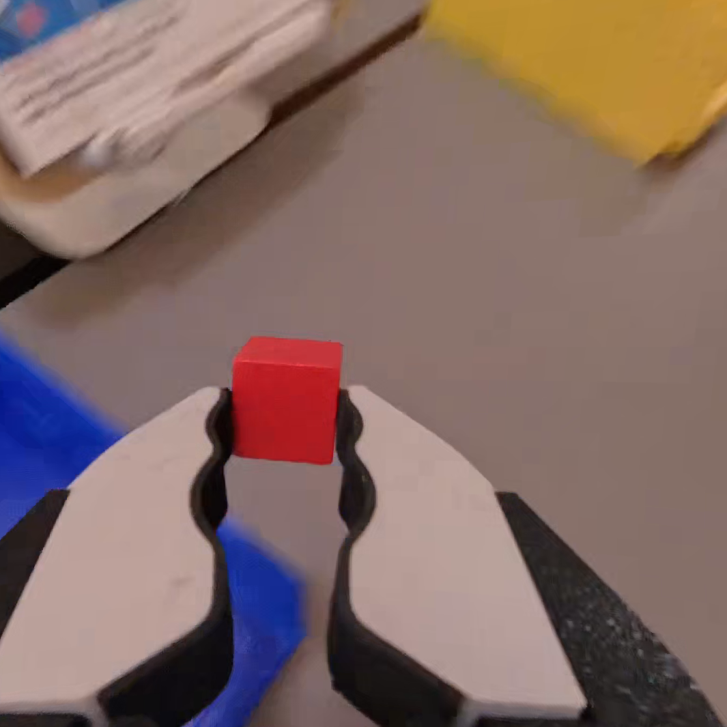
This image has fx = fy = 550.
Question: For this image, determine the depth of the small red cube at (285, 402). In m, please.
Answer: ~0.128 metres

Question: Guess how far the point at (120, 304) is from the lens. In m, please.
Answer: ~0.369 metres

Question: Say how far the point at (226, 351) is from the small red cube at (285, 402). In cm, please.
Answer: ~25.2 centimetres

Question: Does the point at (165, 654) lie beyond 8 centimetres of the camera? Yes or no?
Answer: No

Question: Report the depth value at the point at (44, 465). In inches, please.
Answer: ~11.4 inches

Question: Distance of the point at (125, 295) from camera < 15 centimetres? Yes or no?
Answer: No

